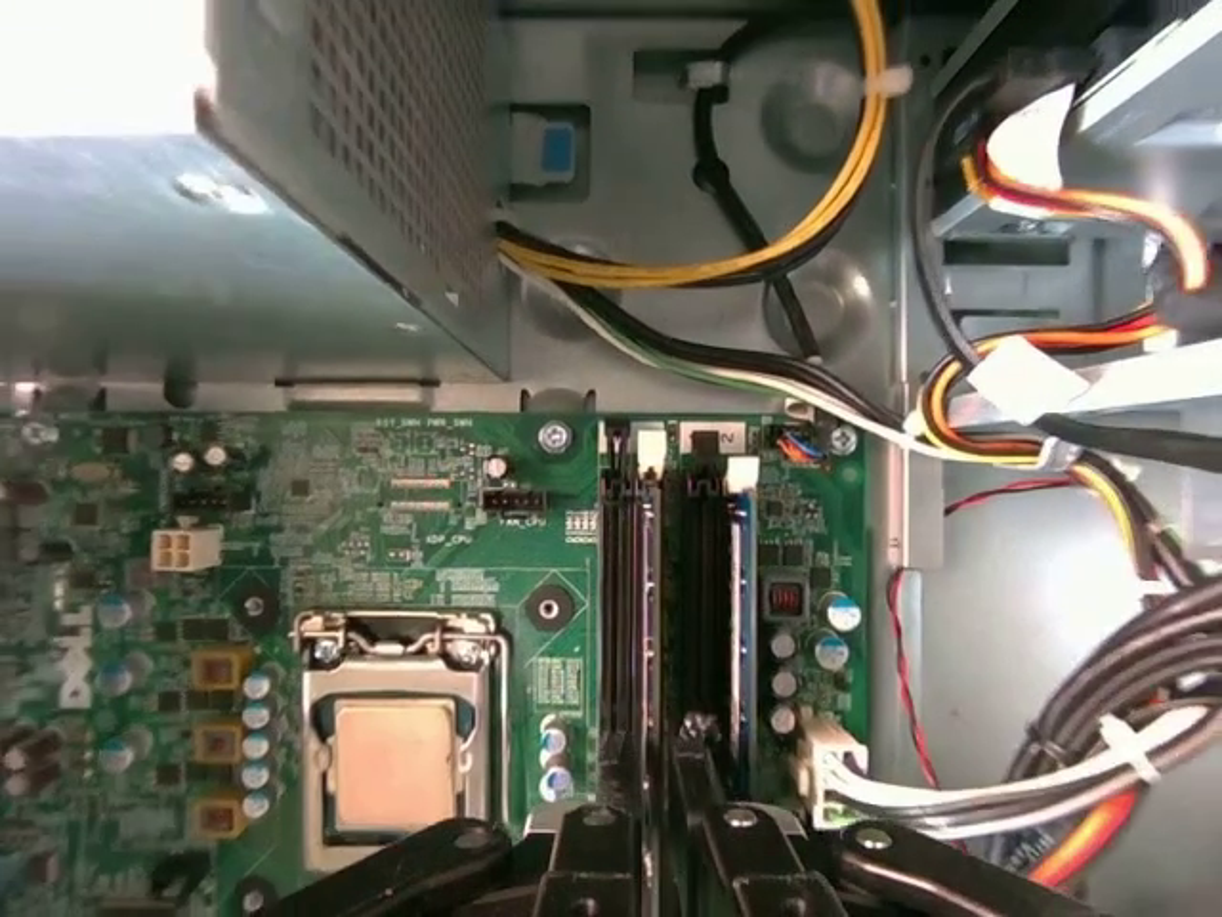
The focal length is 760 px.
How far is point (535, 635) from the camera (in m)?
0.190
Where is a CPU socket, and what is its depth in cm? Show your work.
Position in the image: (390, 734)
Edges: (304, 743), (506, 736)
Span in pixels = √((506 − 304)² + (743 − 736)²) = 202 px
True span ≈ 5.0 cm
Depth = focal length × true span / span in pixels = 760 × 5.0 / 202 = 18.8 cm
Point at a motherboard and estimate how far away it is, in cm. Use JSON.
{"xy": [287, 554], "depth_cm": 19.1}
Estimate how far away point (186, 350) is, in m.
0.153
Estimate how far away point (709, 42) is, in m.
0.201
